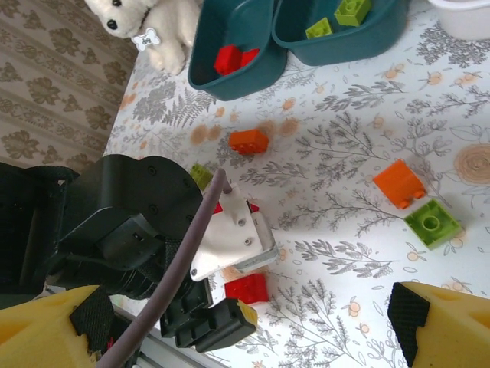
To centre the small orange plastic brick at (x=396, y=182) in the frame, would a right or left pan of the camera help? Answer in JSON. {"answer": "right"}
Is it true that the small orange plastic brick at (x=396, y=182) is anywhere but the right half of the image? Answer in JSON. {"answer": "no"}
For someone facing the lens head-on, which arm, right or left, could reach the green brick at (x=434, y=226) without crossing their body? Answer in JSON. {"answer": "left"}
